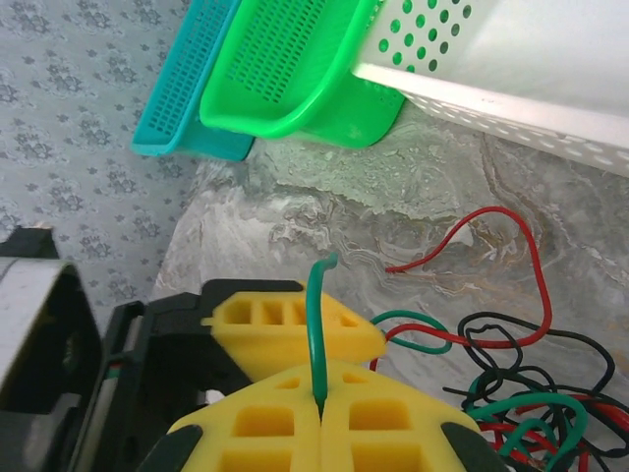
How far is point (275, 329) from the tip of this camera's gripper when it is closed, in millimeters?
44

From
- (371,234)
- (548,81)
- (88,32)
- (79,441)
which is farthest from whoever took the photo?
(88,32)

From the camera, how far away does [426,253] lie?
0.268 m

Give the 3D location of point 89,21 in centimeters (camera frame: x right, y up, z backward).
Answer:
(-35.9, 34.2, -60.3)

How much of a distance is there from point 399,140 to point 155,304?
24.6 centimetres

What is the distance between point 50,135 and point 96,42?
0.552 ft

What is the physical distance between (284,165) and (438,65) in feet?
0.695

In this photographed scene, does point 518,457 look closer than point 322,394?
No

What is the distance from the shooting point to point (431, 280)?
257 mm

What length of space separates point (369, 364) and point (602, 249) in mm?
151

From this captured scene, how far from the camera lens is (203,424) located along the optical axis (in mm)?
64

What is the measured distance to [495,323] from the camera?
0.217m

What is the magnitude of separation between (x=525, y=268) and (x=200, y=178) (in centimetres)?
54.3

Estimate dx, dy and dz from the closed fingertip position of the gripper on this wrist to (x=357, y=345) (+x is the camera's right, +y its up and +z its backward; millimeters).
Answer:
(14, -5, -47)

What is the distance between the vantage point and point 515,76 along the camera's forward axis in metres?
0.257

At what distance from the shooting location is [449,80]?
0.297 meters

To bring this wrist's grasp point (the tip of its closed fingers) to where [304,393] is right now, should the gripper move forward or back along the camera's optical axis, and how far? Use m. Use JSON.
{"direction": "back", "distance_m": 0.019}

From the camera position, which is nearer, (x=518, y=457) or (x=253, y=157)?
(x=518, y=457)

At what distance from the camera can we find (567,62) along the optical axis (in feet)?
0.764

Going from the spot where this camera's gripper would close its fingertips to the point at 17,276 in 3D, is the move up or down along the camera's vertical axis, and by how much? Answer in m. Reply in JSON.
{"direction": "up", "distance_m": 0.027}

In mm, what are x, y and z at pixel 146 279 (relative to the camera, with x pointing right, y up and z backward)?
(-303, -78, -685)

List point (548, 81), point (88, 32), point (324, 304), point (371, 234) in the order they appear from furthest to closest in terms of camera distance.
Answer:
point (88, 32) > point (371, 234) > point (548, 81) > point (324, 304)

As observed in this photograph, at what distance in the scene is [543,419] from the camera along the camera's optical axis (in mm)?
168

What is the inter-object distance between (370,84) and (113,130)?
1.699ft

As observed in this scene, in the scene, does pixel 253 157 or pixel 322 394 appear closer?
pixel 322 394

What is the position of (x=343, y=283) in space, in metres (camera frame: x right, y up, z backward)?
(0.023, -0.039, -0.316)

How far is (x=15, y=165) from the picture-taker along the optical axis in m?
0.558
